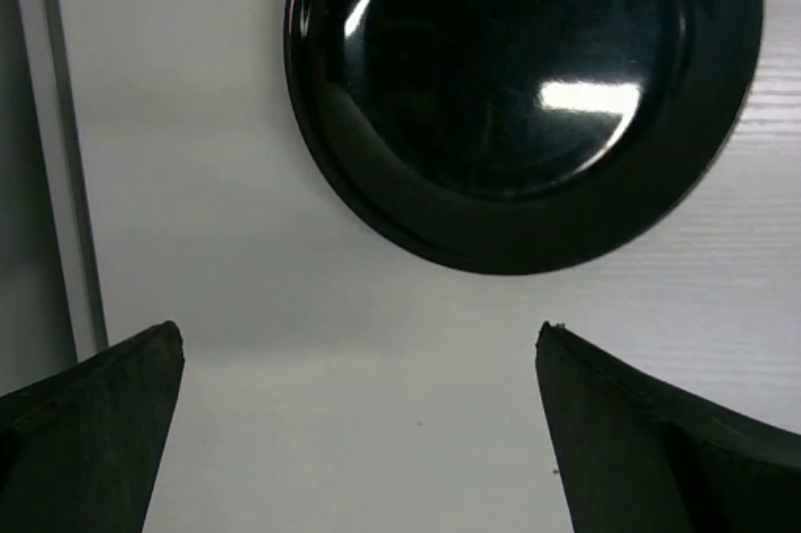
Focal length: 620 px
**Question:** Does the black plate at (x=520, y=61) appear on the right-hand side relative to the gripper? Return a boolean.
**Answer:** true

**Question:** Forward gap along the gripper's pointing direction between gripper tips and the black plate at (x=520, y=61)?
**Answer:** approx. 3.9 inches

